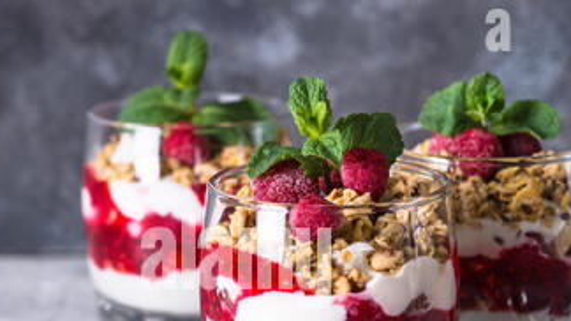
> What is the longest measurement of the fresh raspberry seen at 284,184 in meters?
~0.022 metres
> Find the distance between the clear glass tumbler seen at 529,254 and the camera. (in meters)
~0.646 metres
